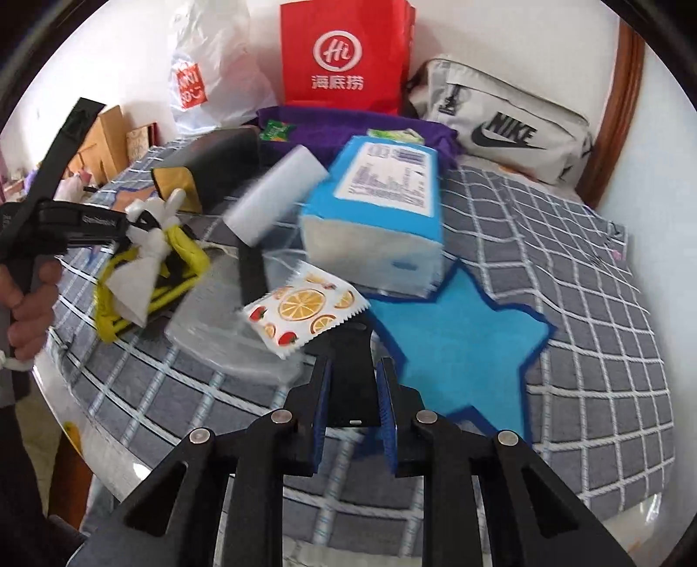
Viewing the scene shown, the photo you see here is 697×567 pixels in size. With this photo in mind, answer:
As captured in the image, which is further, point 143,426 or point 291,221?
point 291,221

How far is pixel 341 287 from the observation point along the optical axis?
14.7cm

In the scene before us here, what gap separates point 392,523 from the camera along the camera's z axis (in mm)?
96

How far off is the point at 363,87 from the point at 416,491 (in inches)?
21.12

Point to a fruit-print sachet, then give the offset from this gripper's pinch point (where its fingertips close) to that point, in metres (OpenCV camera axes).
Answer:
(301, 310), offset (-0.029, -0.030, 0.011)

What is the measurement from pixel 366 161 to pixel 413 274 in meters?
0.104

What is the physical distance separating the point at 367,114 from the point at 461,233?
31.5 cm

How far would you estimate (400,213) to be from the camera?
158 millimetres

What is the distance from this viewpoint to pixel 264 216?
17.8 cm

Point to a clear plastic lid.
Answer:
[231,345]

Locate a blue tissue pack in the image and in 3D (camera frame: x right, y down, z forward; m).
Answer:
[375, 205], at (0.013, -0.057, 0.161)

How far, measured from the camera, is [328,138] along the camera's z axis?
0.370m

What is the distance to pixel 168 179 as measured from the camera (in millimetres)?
214

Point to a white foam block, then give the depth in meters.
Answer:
[275, 196], 0.173 meters

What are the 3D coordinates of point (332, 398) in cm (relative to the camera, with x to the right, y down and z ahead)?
(-0.9, 4.3, 10.7)

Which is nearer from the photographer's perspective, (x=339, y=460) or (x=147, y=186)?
(x=339, y=460)

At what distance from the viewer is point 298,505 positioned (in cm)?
10.1

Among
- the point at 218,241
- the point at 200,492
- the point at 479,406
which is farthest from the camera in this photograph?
the point at 218,241

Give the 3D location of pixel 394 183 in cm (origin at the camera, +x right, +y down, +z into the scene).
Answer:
(2.9, -8.1, 17.9)

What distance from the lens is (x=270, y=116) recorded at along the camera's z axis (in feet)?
1.341

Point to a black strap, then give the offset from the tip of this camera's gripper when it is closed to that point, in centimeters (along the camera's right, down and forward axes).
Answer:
(353,397), offset (-0.1, 0.6, -2.2)

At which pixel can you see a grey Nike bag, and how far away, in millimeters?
(505,127), 333 millimeters

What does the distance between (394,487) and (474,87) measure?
523mm
